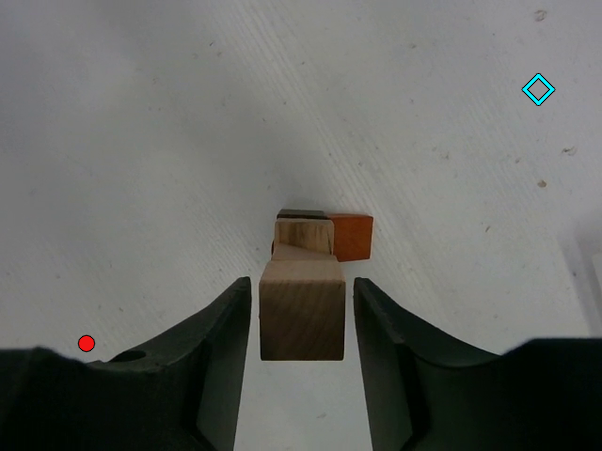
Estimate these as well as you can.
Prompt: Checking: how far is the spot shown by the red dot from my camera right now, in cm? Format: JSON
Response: {"result_cm": 26.9}

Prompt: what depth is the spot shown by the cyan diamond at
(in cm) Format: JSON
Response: {"result_cm": 23.9}

